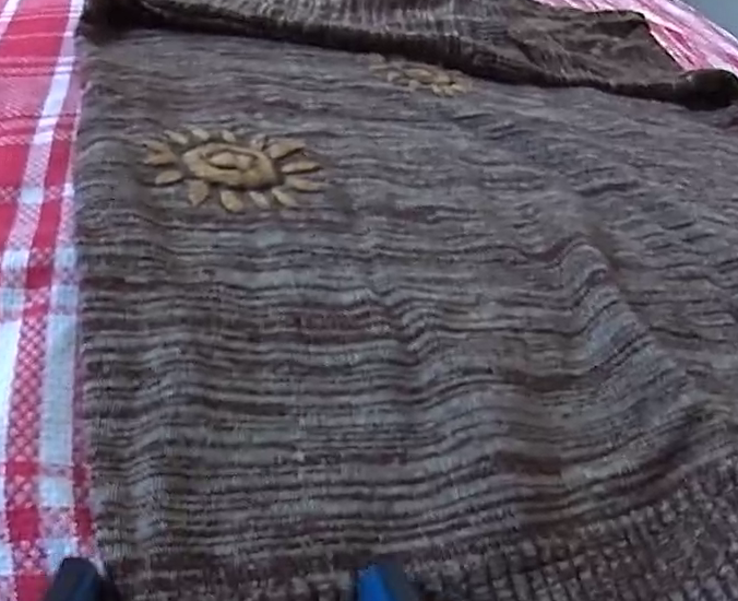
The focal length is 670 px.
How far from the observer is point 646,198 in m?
0.27

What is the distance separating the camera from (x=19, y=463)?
11.8 cm

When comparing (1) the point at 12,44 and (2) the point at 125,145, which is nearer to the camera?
(2) the point at 125,145

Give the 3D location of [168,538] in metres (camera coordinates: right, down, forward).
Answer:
(-0.036, 0.043, 0.112)

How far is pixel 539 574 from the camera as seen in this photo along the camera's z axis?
0.13 meters

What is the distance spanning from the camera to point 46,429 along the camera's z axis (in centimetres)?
12.6

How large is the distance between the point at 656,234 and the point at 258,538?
0.20 meters

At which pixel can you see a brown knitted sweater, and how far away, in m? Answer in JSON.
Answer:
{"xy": [465, 341], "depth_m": 0.169}

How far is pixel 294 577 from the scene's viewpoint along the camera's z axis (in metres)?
0.11

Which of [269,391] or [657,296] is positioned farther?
[657,296]

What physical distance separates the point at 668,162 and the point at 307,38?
19.2 centimetres

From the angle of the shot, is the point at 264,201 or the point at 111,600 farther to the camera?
the point at 264,201

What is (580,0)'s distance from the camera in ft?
2.10

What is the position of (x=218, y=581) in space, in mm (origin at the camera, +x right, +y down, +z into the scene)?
(-26, 50, 109)

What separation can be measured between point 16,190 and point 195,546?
0.443 feet

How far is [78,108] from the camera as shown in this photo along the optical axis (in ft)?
0.77

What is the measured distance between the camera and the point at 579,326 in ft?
0.62

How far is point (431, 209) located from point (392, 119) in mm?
72
